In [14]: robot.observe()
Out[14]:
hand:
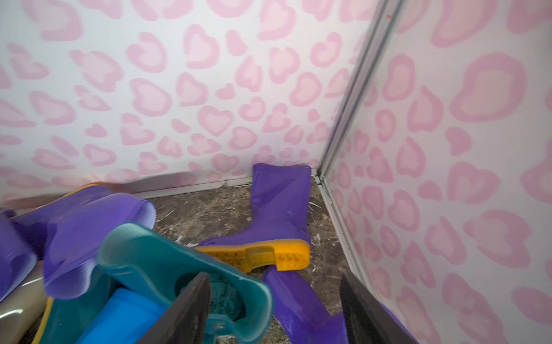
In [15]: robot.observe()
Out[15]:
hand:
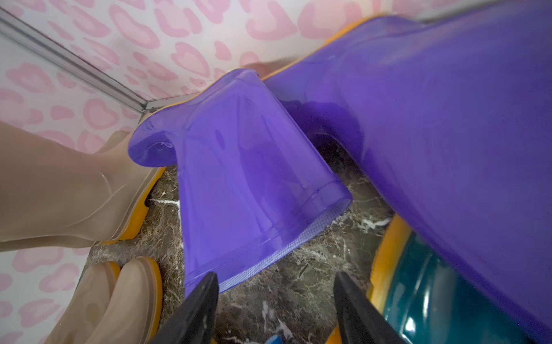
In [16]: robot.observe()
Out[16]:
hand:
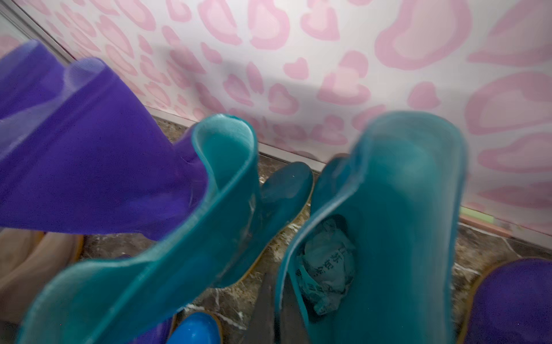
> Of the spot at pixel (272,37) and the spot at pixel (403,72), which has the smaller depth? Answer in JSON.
{"answer": "spot at pixel (403,72)"}
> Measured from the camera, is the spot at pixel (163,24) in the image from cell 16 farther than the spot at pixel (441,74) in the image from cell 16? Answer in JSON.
{"answer": true}
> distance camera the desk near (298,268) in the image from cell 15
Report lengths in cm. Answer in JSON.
{"answer_cm": 21.8}
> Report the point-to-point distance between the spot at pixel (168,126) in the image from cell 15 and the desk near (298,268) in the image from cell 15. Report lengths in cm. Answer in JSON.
{"answer_cm": 23.9}
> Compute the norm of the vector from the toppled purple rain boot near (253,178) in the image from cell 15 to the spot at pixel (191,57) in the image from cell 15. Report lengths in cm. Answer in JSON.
{"answer_cm": 29.9}
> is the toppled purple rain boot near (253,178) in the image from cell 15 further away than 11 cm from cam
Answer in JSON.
{"answer": true}
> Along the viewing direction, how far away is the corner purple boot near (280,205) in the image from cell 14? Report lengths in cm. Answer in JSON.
{"answer_cm": 45.6}
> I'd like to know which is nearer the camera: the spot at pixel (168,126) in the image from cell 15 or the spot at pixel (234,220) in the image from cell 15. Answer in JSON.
{"answer": "spot at pixel (234,220) in the image from cell 15"}
